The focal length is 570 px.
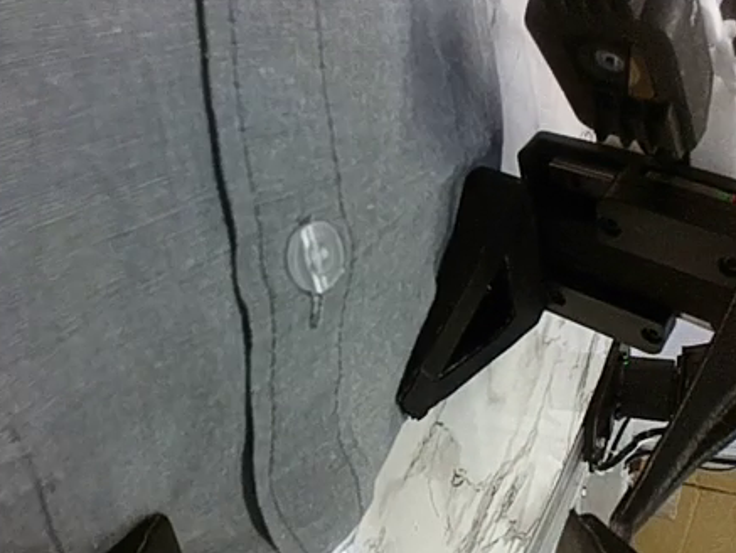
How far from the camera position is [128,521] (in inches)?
3.63

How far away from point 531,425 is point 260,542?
8.65 inches

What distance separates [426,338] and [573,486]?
0.32 metres

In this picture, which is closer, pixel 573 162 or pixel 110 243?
pixel 110 243

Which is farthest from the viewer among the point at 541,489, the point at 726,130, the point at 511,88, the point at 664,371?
the point at 664,371

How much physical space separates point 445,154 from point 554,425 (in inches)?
9.40

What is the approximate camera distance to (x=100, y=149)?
0.08 m

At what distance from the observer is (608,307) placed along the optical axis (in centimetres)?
19.3

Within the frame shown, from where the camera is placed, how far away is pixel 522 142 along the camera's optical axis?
10.48 inches

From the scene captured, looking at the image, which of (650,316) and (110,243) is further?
(650,316)

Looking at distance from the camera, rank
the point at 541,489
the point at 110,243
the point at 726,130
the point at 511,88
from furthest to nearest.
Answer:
the point at 541,489 > the point at 511,88 > the point at 726,130 > the point at 110,243

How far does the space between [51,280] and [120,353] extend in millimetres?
19

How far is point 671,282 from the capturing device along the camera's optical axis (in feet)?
0.56

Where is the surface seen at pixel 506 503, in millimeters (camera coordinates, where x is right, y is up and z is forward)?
(72, -119, 276)

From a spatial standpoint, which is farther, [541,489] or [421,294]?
[541,489]

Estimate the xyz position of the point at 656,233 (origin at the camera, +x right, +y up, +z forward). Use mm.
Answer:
(86, 12, 155)

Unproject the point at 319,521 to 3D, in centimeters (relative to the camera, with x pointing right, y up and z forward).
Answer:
(-1.2, -6.3, 13.7)

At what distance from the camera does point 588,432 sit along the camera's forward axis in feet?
1.45

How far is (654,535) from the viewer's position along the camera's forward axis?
2.23 m

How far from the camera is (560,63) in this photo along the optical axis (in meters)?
0.13

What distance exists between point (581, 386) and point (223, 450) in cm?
35.6

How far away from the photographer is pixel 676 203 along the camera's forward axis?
0.495 feet

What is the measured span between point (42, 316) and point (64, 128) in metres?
0.03
